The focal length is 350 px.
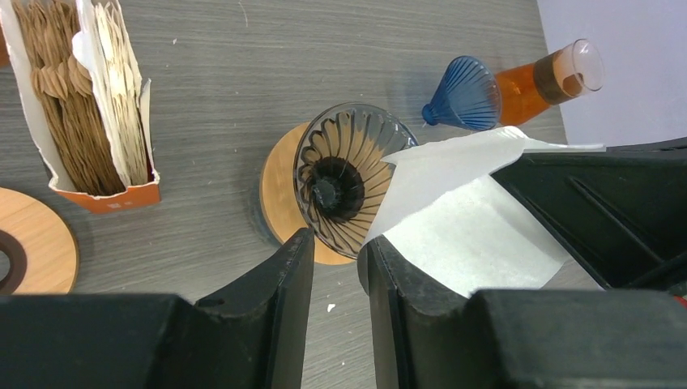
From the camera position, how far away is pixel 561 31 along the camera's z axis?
65.9cm

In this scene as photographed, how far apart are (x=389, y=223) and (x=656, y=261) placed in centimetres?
11.2

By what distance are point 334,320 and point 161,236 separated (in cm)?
19.8

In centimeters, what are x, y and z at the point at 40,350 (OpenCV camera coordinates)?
(-2.7, 1.4, 3.1)

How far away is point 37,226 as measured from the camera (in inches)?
10.35

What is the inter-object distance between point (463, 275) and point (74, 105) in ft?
0.841

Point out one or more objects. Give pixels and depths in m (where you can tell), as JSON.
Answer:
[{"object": "clear ribbed glass dripper", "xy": [356, 154]}, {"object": "white paper coffee filter", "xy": [474, 219], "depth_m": 0.180}, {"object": "blue ribbed plastic cone", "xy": [466, 93], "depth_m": 0.450}]

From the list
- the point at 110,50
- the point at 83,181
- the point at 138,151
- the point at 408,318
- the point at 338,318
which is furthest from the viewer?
the point at 338,318

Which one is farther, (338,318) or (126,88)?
(338,318)

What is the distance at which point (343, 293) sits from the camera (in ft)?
1.301

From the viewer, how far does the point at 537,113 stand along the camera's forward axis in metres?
0.526

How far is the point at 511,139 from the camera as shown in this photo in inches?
6.87

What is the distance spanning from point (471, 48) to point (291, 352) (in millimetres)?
578

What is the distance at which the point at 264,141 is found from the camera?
0.378 metres

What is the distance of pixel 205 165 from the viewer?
0.348 metres

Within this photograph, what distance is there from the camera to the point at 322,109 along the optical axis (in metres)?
0.417

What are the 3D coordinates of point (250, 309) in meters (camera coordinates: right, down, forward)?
(-0.018, 0.022, 0.068)

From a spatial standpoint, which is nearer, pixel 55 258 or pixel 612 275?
pixel 612 275
